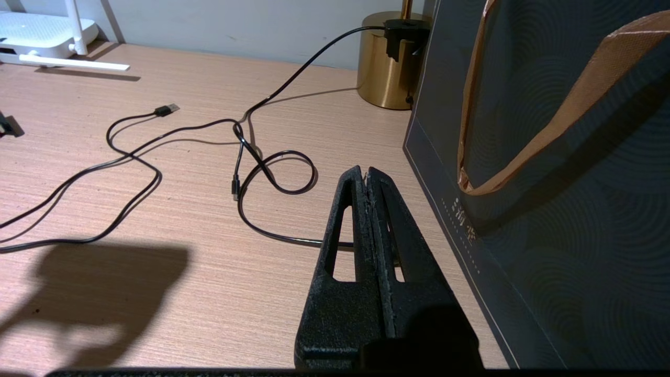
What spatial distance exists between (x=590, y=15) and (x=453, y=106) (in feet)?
0.484

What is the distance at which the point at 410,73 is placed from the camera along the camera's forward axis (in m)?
0.474

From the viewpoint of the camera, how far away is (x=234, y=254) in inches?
12.68

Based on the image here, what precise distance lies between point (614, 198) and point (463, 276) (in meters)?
0.176

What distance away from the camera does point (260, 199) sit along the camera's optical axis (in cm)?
37.4

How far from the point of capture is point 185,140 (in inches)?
17.20

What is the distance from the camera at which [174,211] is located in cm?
35.5

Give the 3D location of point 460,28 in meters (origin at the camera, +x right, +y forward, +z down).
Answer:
(0.103, 0.280, -0.135)

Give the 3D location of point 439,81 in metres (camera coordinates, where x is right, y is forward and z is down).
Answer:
(0.100, 0.329, -0.106)

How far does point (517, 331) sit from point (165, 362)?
265 mm

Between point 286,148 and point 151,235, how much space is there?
0.186m

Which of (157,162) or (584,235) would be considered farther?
(157,162)

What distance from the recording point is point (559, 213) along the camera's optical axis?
0.202m

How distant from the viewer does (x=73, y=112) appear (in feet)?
1.535

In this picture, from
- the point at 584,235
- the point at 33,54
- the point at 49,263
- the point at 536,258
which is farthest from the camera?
the point at 33,54

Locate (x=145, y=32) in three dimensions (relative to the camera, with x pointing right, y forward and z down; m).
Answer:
(-0.346, 0.603, -0.283)

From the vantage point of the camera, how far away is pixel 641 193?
0.504ft

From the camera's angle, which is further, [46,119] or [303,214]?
[46,119]

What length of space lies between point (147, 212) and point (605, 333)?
1.269ft

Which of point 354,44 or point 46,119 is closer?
point 46,119

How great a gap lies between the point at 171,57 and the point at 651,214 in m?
0.667

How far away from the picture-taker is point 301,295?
0.296 m

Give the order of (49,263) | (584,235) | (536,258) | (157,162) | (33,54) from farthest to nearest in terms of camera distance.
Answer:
(33,54) > (157,162) > (49,263) > (536,258) > (584,235)
